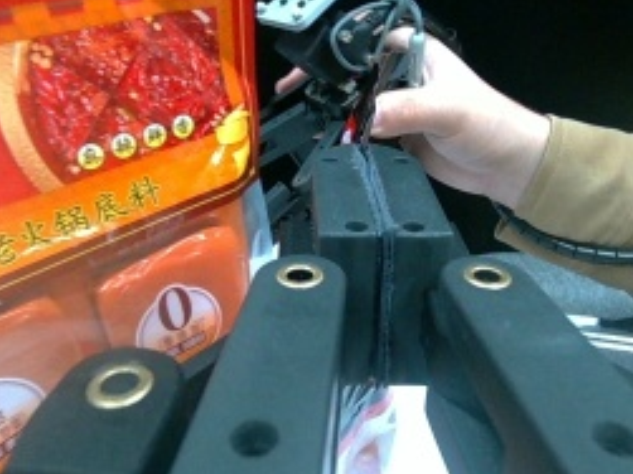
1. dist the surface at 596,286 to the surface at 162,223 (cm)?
151.5
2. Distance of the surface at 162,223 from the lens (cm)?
20.0
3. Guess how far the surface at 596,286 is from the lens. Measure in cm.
147.0
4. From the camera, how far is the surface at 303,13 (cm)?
27.0
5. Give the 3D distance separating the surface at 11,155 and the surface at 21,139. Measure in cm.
0.5
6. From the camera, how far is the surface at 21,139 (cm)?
16.5
